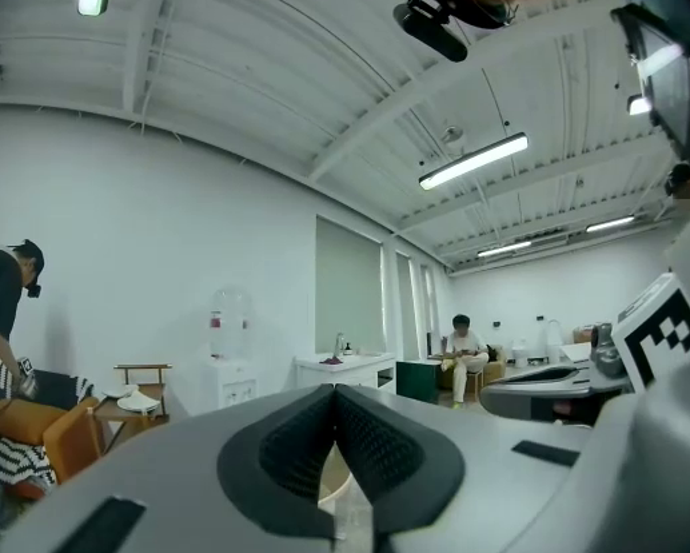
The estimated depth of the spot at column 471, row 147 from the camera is 6 feet.
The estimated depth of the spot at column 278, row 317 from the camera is 6 feet.
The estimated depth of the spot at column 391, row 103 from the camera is 4 feet.
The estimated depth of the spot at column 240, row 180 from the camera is 6 feet.
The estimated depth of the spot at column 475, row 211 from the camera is 10 feet.
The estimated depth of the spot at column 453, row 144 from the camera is 5 feet.
